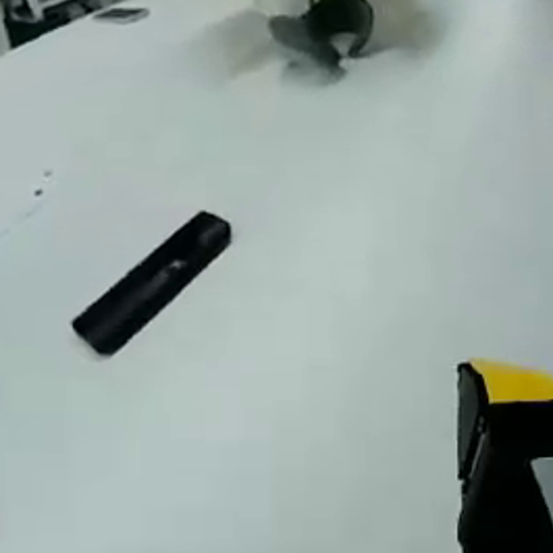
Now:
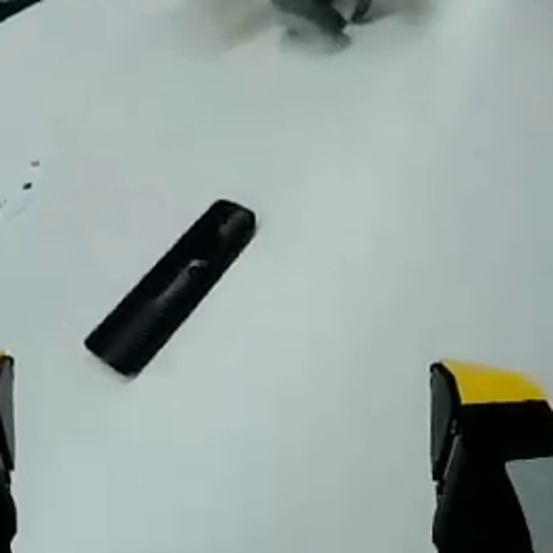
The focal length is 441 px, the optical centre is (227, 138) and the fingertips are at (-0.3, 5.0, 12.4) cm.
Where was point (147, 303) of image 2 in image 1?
[128, 294]
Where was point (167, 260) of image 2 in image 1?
[151, 260]
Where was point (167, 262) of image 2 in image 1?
[151, 262]
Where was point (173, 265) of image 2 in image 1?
[156, 264]
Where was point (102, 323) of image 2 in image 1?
[89, 308]
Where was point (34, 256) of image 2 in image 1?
[38, 253]
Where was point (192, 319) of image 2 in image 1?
[167, 311]
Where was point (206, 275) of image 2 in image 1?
[184, 274]
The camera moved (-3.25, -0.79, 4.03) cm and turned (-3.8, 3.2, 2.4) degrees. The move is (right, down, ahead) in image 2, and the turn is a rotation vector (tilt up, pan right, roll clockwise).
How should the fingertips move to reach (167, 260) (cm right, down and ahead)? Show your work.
Match in image 1: (151, 260)
Lens distortion: small
Corrected for the turn = (151, 260) rotated by (3.8, -3.2, -2.4) degrees = (131, 234)
Parallax in x = 131 - 167 = -36 px
Pixels from centre = 131 - 227 = -96 px
Depth = (focal length * move right - pixels from centre * move ahead) / parallax = (441 * (-3.25) - (-96) * 4.03) / (-36) = (-1433.25 - (-386.88)) / (-36) = -1046.37 / (-36) = 29.1 cm
Right of the camera: about -4.1 cm
Down from the camera: about 8.4 cm
From the fingertips = (right, down, depth) - fingertips = (-4.1, 8.4, 29.1) - (-0.3, 5.0, 12.4) = (-3.8, 3.4, 16.7) cm
Between the fingers? no
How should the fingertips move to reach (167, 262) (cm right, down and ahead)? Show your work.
Match in image 1: (151, 262)
Lens distortion: small
Corrected for the turn = (151, 262) rotated by (3.8, -3.2, -2.4) degrees = (131, 236)
Parallax in x = 131 - 167 = -36 px
Pixels from centre = 131 - 227 = -96 px
Depth = (focal length * move right - pixels from centre * move ahead) / parallax = (441 * (-3.25) - (-96) * 4.03) / (-36) = (-1433.25 - (-386.88)) / (-36) = -1046.37 / (-36) = 29.1 cm
Right of the camera: about -4.1 cm
Down from the camera: about 8.5 cm
From the fingertips = (right, down, depth) - fingertips = (-4.1, 8.5, 29.1) - (-0.3, 5.0, 12.4) = (-3.8, 3.5, 16.7) cm
Between the fingers? no
